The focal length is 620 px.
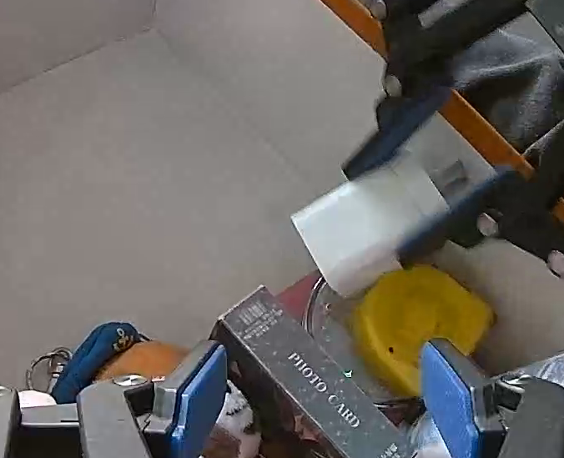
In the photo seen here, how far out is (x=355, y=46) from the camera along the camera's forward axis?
250 mm

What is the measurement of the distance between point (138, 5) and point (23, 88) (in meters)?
0.08

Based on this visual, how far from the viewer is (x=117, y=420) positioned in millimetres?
92

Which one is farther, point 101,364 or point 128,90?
point 128,90

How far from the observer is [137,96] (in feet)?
1.01

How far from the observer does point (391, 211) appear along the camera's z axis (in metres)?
0.23

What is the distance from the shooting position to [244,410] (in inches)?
8.66

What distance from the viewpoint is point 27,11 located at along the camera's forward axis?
26.7cm

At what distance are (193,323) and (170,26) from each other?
16.7 centimetres

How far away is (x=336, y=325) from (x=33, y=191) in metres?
0.15

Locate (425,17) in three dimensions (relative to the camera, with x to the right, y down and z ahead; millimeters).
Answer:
(47, -71, 197)

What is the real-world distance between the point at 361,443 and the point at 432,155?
0.384 ft

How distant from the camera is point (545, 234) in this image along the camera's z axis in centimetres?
19.5

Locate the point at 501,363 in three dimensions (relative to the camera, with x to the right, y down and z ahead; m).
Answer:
(0.097, 0.060, 0.261)

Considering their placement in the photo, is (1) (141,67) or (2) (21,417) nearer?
(2) (21,417)

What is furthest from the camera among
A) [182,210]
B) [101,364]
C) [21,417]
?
[182,210]

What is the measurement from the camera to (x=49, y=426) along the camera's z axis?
0.09 metres

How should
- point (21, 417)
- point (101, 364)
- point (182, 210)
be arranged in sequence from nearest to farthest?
1. point (21, 417)
2. point (101, 364)
3. point (182, 210)

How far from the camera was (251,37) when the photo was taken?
289 mm

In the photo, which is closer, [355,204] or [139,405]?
[139,405]

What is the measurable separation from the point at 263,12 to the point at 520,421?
23.6 centimetres

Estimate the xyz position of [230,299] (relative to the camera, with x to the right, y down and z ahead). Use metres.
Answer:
(-0.022, 0.029, 0.262)

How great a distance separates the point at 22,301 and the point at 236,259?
94 mm
